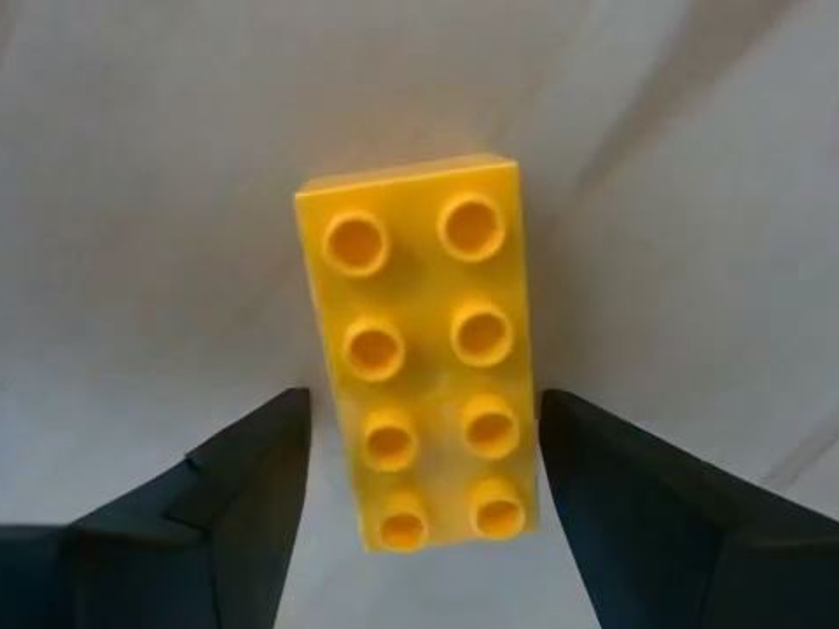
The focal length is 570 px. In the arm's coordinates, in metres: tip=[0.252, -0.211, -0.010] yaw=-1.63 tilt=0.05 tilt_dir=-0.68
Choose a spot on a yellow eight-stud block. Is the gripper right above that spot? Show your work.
Yellow eight-stud block: at (423, 357)
Spot straight below the gripper: (435, 418)
Gap right in the picture ≈ -0.004 m
Gap up in the picture ≈ 0.018 m
Picture right, in the arm's axes = (cos(yaw), sin(yaw)) = (cos(-1.63), sin(-1.63)) = (-0.059, -0.998)
Picture up, in the arm's axes = (-sin(yaw), cos(yaw)) = (0.998, -0.059)
Move = gap right × picture right + gap up × picture up = -0.004 × (-0.059, -0.998) + 0.018 × (0.998, -0.059) = (0.018, 0.003) m
New position = tip + move = (0.252, -0.211) + (0.018, 0.003) = (0.270, -0.208) m
Length of the move = √(0.018² + 0.003²) = 0.018 m
Lined up (within 0.02 m)? 0.018 < 0.02, so yes
